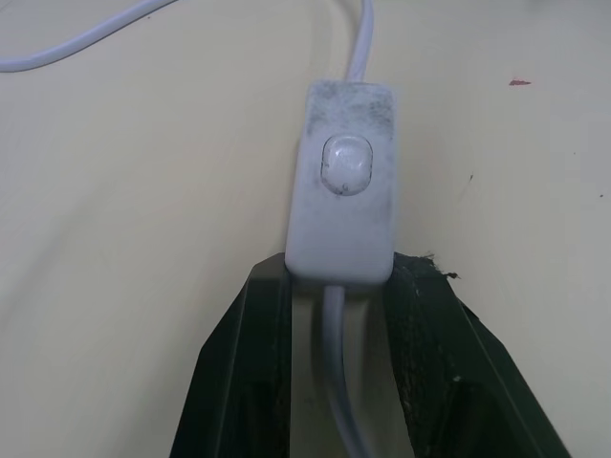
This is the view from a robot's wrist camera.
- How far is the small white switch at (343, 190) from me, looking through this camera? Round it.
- 8 cm
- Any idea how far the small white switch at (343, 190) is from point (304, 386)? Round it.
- 5 cm
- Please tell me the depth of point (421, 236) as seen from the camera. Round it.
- 11 cm
